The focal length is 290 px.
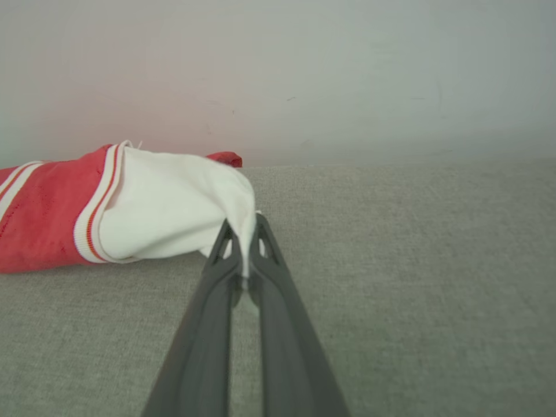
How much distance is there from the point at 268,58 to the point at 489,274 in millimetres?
262

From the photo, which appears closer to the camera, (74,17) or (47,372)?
(47,372)

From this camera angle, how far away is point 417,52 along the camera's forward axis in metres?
0.295

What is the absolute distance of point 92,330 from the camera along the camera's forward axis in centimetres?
14.2

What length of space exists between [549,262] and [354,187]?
0.385ft

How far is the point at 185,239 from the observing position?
135 millimetres

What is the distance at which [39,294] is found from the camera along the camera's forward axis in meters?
0.156

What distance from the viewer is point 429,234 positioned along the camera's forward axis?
7.32 inches

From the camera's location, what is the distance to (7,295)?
0.510 ft

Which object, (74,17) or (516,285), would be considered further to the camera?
(74,17)

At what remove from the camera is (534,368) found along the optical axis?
0.135 meters

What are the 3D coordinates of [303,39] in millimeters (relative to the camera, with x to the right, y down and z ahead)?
(25, -167, 279)

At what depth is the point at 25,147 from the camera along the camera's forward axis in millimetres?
359

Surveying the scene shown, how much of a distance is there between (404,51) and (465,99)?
101 millimetres

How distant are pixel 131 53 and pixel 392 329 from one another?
0.334 metres

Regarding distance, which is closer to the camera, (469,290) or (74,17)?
(469,290)

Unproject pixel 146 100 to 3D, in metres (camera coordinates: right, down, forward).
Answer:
(-0.156, -0.129, 0.318)

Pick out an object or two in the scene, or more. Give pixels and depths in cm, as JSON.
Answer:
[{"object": "soft bright red fabric garment", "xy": [47, 226], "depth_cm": 15.0}]
